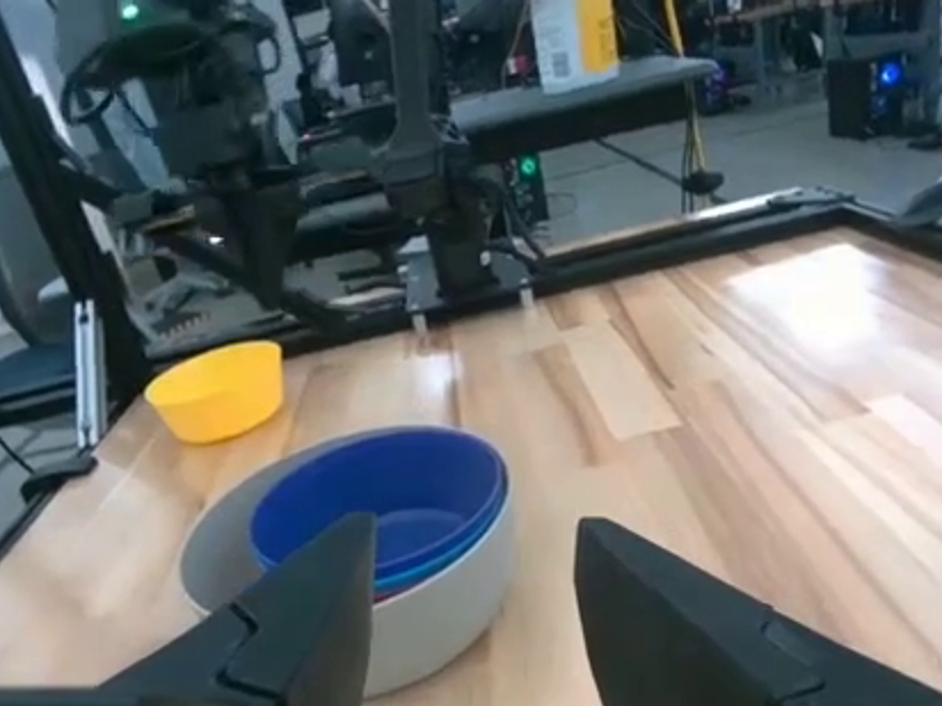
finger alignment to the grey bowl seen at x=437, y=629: left 0.003 meters; down 0.129 meters
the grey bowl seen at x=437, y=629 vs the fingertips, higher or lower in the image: lower
